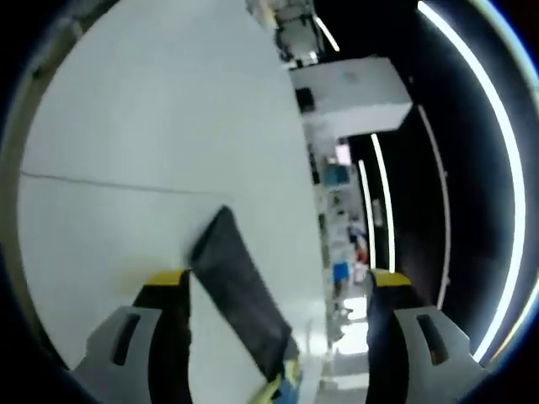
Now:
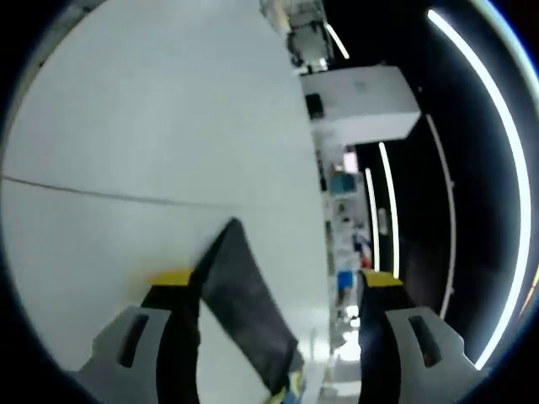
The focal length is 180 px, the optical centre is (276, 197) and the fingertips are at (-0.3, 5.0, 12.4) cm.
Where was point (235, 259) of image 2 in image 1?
[227, 243]
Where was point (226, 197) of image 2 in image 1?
[217, 187]
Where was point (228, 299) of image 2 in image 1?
[222, 280]
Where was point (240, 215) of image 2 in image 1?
[231, 203]
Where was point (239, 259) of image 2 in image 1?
[231, 243]
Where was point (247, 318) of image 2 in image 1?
[240, 299]
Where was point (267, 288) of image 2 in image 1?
[260, 275]
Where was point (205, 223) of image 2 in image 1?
[198, 211]
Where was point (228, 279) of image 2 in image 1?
[221, 259]
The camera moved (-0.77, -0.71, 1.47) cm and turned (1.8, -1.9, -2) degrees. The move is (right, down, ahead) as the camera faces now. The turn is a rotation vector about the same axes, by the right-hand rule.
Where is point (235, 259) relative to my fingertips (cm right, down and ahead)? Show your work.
Match in image 1: (227, 243)
Lens distortion: too large to triangulate
Depth by eye ≈ 17.1 cm
Right of the camera ≈ -4.2 cm
Down from the camera ≈ 6.3 cm
From the fingertips = (right, down, depth) - fingertips = (-4.2, 6.3, 17.1) - (-0.3, 5.0, 12.4) = (-3.9, 1.3, 4.7) cm
Would closing now pinch that exact spot? no
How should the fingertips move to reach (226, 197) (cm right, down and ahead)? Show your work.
Match in image 1: (217, 187)
Lens distortion: small
Without the rotation = (217, 187) rotated by (-1.8, 1.9, 2) degrees = (224, 191)
Disparity in y = 191 - 197 = -6 px, too small to triangulate
Depth by eye ≈ 17.5 cm
Right of the camera = (x - centre x) · depth / focal length = (226 - 276) · 17.5 / 180 = -4.9 cm
Down from the camera = (y - centre y) · depth / focal length = (197 - 197) · 17.5 / 180 = 0.0 cm
From the fingertips = (right, down, depth) - fingertips = (-4.9, 0.0, 17.5) - (-0.3, 5.0, 12.4) = (-4.6, -5.0, 5.1) cm
Would closing now pinch that exact spot? no
